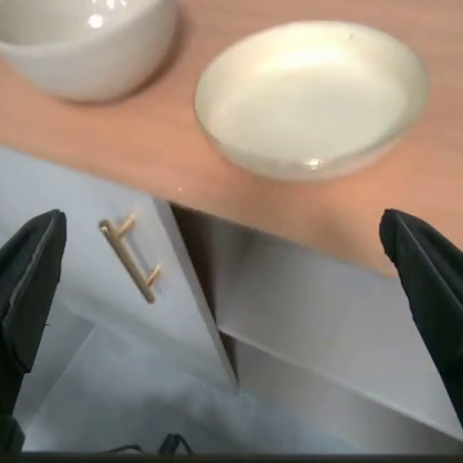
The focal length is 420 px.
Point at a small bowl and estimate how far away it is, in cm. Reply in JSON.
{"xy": [309, 97], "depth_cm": 29.9}
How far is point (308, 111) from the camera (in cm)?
29.2
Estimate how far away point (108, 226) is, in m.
0.41
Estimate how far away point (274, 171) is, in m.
0.25
